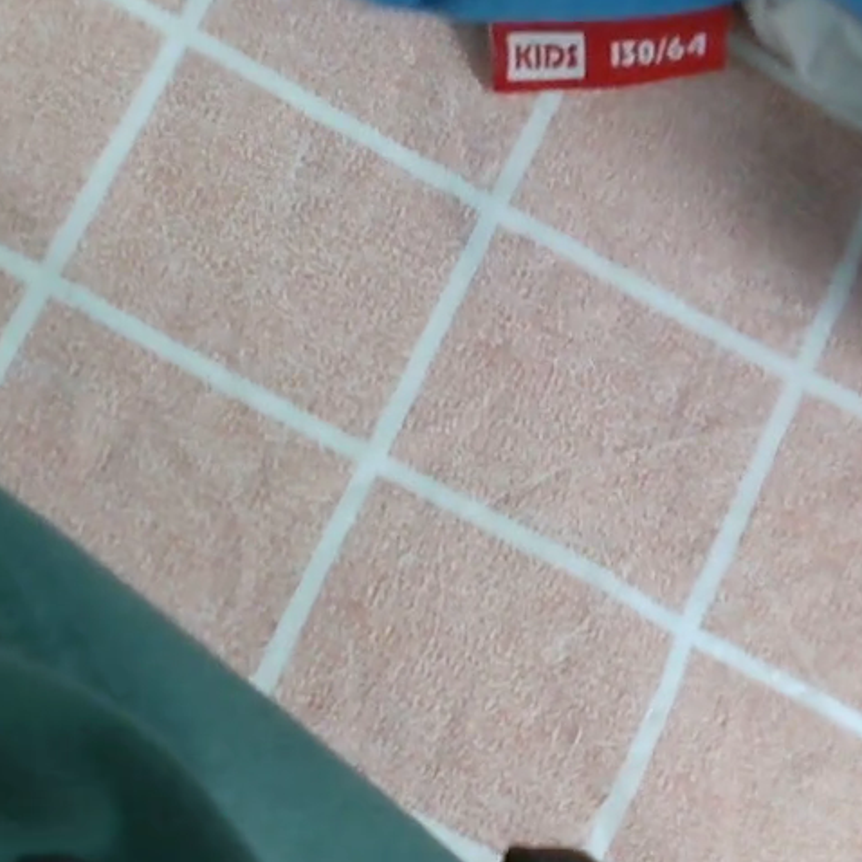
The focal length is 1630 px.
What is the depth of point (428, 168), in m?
0.217
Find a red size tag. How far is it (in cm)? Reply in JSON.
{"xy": [608, 51], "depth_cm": 21.2}
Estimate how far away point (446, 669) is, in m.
0.205
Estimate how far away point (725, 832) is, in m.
0.208
